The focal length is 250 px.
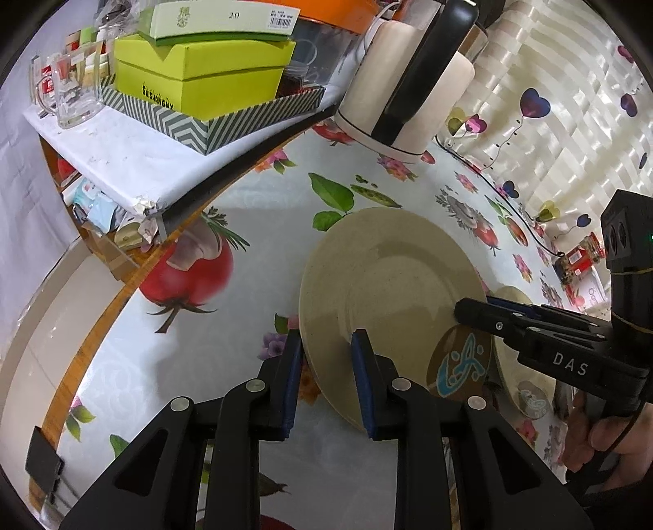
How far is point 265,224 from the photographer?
0.17 meters

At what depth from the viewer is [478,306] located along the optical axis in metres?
0.14

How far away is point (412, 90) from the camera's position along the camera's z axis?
0.576ft

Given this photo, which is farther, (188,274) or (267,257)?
(267,257)

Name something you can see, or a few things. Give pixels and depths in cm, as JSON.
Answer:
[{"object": "beige plate", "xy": [392, 281], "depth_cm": 15.8}]

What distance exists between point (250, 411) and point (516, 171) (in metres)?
0.60

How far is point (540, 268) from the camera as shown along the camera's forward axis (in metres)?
0.33

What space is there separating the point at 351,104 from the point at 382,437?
1.113 ft

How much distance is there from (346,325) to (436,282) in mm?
83

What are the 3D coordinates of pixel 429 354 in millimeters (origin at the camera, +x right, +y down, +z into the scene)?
(66, 51, 144)

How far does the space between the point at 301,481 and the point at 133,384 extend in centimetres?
10.3

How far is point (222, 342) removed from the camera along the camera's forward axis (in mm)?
125

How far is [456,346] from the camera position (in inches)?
5.91

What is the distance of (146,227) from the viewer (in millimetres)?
357

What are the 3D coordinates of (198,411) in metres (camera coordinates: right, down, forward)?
(-0.041, 0.045, 0.066)

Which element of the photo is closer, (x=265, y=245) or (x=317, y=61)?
(x=265, y=245)

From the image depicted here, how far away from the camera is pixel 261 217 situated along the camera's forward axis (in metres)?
0.18

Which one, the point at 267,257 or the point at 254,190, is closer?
the point at 267,257
